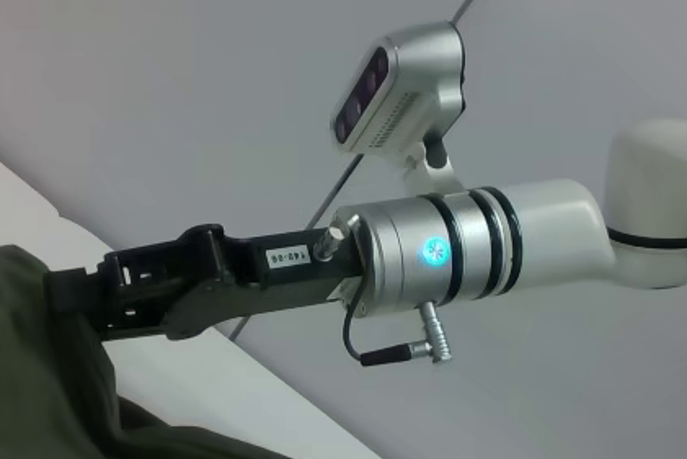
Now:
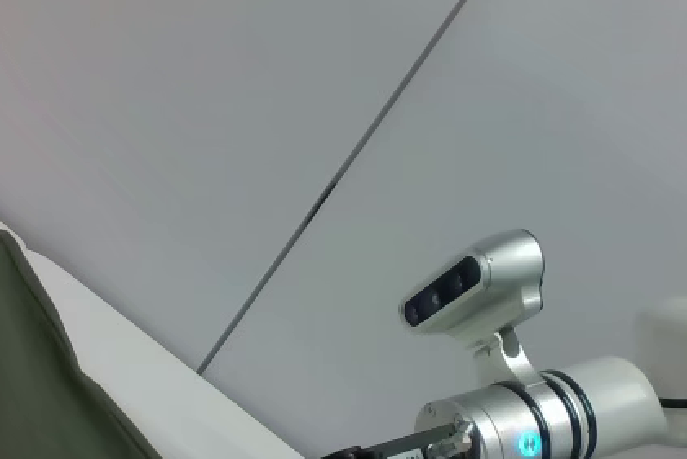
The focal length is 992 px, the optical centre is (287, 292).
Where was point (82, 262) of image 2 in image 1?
[110, 225]
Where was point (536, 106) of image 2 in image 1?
[570, 63]
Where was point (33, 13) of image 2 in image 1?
out of view
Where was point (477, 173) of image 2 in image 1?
[509, 132]
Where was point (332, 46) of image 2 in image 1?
[360, 3]
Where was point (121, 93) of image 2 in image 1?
[147, 54]
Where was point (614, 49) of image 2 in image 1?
[651, 3]
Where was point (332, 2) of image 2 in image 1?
out of view
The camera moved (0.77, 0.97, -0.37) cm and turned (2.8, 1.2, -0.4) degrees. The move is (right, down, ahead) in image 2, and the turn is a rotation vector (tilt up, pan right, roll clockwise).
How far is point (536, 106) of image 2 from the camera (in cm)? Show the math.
Same point in image 1: (570, 63)
Lens distortion: small
Corrected for the turn = (570, 63) rotated by (-2.8, -1.2, 0.4) degrees = (546, 117)
Disparity in y = 117 - 106 = 11 px
Pixels from centre = 117 - 292 = -175 px
Depth = (focal length * move down - pixels from centre * move ahead) / disparity = (992 * 0.97 - (-175) * (-0.37)) / 11 = (962.24 - 64.75) / 11 = 897.49 / 11 = 81.6 cm
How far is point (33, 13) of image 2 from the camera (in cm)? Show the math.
Same point in image 1: out of view, so can't triangulate
Depth ~ 90.2 cm
